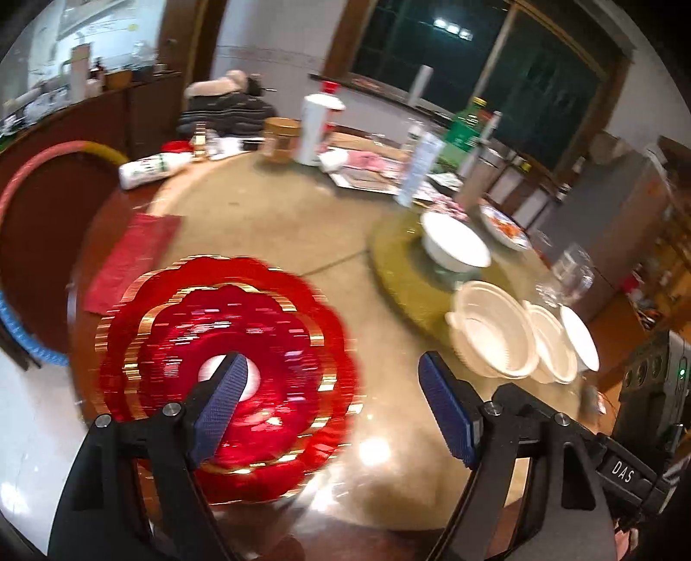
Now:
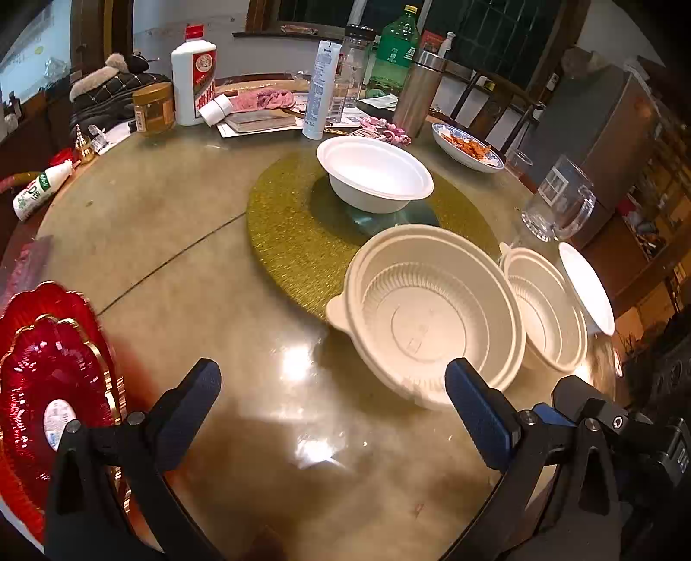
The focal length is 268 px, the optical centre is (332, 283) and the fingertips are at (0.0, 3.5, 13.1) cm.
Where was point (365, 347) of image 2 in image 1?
[472, 343]
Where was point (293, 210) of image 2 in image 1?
[399, 256]
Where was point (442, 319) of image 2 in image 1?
[490, 340]
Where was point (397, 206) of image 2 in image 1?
[467, 268]
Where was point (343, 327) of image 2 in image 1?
[461, 329]
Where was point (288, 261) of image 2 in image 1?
[403, 290]
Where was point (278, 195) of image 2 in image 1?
[389, 244]
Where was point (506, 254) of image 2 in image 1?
[528, 308]
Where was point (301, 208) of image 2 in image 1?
[403, 256]
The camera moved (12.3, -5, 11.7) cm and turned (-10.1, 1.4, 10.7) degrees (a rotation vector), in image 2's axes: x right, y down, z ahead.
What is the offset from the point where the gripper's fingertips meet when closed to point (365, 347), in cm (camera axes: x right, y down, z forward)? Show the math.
In image 1: (472, 343)
Lens distortion: too large to triangulate
Estimated depth: about 14.3 cm
Right of the camera = (x - centre x) * depth / focal length = (365 - 332) * 14.3 / 268 = 1.8 cm
Down from the camera = (y - centre y) * depth / focal length = (347 - 283) * 14.3 / 268 = 3.4 cm
From the fingertips = (right, down, depth) - fingertips = (1.8, 3.4, 14.3) - (0.0, 3.5, 13.1) = (1.8, -0.1, 1.2) cm
Between the fingers? maybe
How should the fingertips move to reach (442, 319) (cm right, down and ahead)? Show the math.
In image 1: (490, 340)
Lens distortion: too large to triangulate
Estimated depth: about 21.7 cm
Right of the camera: about 9.6 cm
Down from the camera: about 3.2 cm
From the fingertips = (right, down, depth) - fingertips = (9.6, 3.2, 21.7) - (0.0, 3.5, 13.1) = (9.6, -0.3, 8.6) cm
Between the fingers? no
